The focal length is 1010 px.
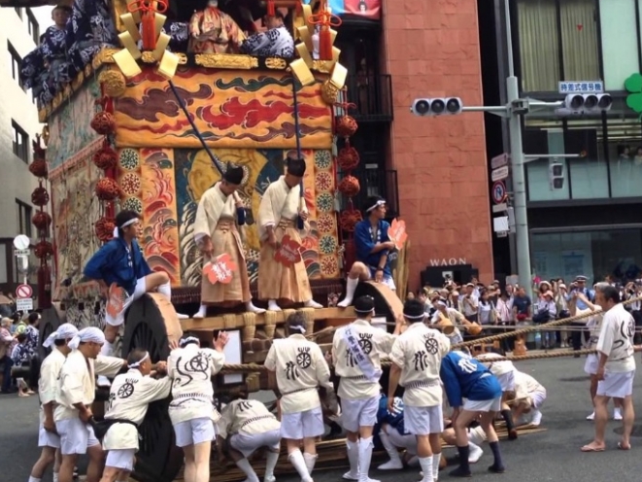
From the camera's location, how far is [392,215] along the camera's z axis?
26528mm

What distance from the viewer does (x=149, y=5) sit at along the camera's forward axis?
31.8ft

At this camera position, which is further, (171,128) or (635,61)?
(635,61)

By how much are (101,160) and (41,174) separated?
3.75 m

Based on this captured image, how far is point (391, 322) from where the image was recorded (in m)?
10.5

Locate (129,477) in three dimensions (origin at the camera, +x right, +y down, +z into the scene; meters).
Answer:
(-1.92, 2.38, 10.29)

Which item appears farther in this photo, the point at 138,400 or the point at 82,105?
the point at 82,105

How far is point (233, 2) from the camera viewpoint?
1219 centimetres

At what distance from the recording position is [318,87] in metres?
10.8

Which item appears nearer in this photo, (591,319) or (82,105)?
(82,105)

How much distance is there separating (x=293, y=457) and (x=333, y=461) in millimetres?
1746

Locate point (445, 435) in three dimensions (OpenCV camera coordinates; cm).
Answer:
(128, 200, 1030)

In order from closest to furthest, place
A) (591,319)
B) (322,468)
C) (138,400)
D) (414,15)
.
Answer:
(138,400) < (322,468) < (591,319) < (414,15)

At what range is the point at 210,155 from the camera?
10208 millimetres

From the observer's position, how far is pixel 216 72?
1036 cm

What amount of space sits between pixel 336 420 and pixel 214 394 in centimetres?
239

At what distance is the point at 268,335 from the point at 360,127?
58.7 ft

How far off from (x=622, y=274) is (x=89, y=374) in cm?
2235

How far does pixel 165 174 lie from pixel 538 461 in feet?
15.7

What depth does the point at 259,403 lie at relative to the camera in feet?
33.8

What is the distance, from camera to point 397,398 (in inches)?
419

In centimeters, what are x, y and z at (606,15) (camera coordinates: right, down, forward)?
(824, -653, 2871)

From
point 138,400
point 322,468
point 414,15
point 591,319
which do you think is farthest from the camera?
point 414,15
